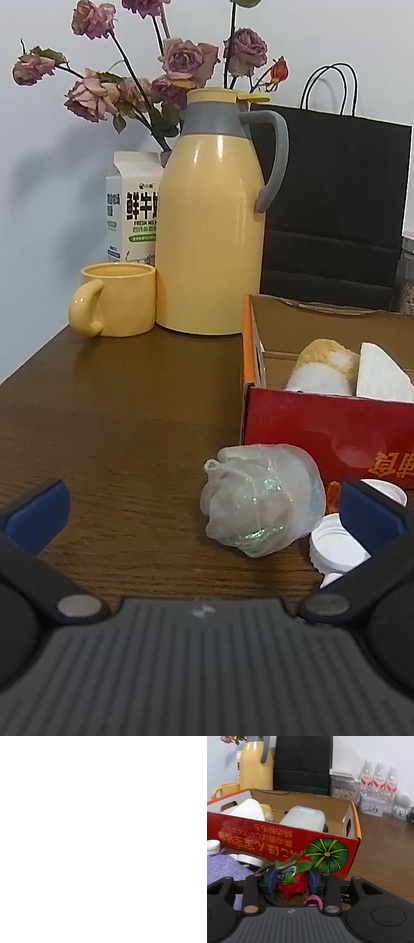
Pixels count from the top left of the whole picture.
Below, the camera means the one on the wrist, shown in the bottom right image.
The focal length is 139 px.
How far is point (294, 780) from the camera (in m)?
0.57
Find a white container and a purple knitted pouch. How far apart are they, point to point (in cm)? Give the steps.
White container: at (303, 818), depth ≈ 21.5 cm
Purple knitted pouch: at (217, 873), depth ≈ 15.9 cm
Offset across the image ≈ 13.9 cm
Depth offset = 21.5 - 15.9 = 5.6 cm
Total distance = √(offset across the image² + depth offset²) = √(13.9² + 5.6²) = 15.0 cm
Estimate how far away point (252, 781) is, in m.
0.48
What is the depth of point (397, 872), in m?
0.20
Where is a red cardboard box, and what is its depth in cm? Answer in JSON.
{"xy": [262, 837], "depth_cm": 20.3}
